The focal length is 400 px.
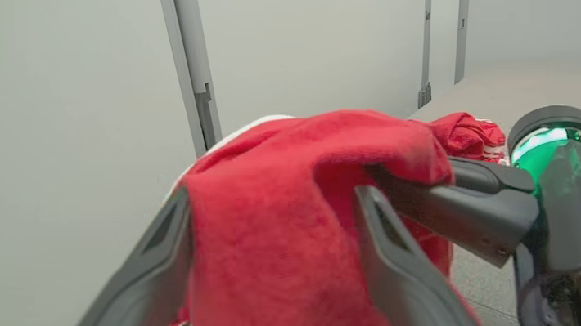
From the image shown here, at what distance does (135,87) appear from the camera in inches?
23.28

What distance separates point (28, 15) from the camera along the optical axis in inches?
18.28

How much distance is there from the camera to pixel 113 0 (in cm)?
54.1

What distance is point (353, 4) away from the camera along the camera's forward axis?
0.987 meters

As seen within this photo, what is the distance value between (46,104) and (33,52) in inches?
2.48

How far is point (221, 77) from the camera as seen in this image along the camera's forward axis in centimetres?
71.9

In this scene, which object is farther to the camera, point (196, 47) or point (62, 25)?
point (196, 47)

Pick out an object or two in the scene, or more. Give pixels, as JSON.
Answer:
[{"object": "cloth", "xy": [288, 296]}]

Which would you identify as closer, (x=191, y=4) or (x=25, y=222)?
(x=25, y=222)

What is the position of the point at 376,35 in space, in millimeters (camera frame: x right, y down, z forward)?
(231, -347, 1097)

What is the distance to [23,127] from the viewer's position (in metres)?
0.481

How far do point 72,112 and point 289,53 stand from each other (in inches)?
18.11

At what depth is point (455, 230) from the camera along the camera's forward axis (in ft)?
0.529

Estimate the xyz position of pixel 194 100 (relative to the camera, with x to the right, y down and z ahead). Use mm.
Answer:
(-163, -107, 681)

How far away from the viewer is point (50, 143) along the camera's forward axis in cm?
50.9

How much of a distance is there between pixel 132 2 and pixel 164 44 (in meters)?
0.075

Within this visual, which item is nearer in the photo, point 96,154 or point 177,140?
point 96,154

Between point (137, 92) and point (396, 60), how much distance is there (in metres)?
0.854
